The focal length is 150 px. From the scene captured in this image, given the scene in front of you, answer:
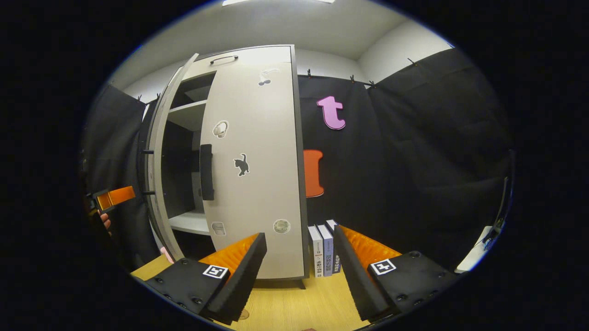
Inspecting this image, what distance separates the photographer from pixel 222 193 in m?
0.299

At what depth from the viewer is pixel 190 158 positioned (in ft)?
1.803

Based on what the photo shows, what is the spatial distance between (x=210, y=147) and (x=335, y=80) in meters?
1.049

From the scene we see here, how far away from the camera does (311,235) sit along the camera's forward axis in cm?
46.8

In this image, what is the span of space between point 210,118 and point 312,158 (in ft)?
1.934

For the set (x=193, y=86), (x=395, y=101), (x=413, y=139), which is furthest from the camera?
(x=395, y=101)

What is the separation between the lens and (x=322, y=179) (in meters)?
0.806

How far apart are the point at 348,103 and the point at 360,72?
1.205 metres

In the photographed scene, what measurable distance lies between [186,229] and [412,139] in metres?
1.112

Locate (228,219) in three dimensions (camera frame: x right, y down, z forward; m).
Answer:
(-0.157, 0.134, 0.298)

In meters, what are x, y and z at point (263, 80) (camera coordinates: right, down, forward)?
(-0.087, -0.277, 0.327)

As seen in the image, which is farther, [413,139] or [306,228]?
[413,139]

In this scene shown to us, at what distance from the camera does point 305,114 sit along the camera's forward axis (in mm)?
833

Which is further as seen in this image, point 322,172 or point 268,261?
point 322,172

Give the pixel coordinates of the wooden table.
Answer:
[294,299]

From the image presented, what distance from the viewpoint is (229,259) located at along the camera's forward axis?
0.085 m

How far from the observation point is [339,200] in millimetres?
808

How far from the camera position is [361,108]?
0.872 m
